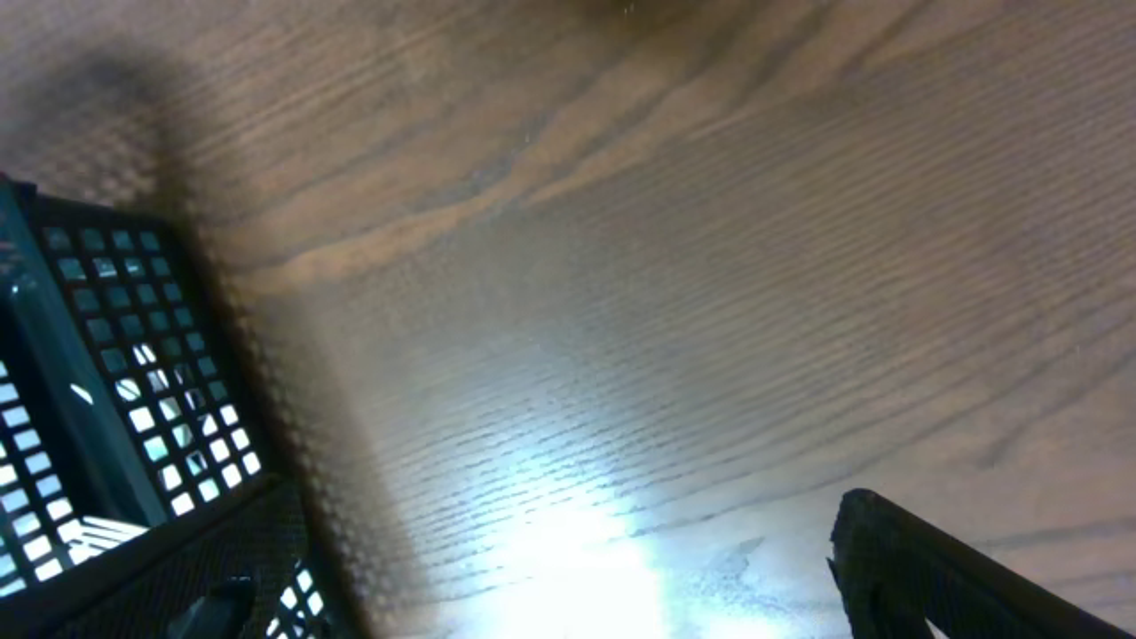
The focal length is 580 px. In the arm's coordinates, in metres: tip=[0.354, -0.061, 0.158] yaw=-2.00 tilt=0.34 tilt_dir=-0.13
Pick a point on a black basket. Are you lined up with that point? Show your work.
Black basket: at (132, 433)
Spot straight below the gripper: (602, 353)
Gap right in the picture ≈ -0.165 m
Gap up in the picture ≈ -0.019 m
Picture right, in the arm's axes = (cos(yaw), sin(yaw)) = (cos(-2.00), sin(-2.00)) = (-0.416, -0.909)
Picture up, in the arm's axes = (-sin(yaw), cos(yaw)) = (0.909, -0.416)
Move = gap right × picture right + gap up × picture up = -0.165 × (-0.416, -0.909) + (-0.019) × (0.909, -0.416) = (0.051, 0.158) m
New position = tip + move = (0.354, -0.061) + (0.051, 0.158) = (0.405, 0.097) m
Distance to move = √(0.051² + 0.158²) = 0.166 m
Lined up (within 0.02 m)? 0.166 ≥ 0.02, so no
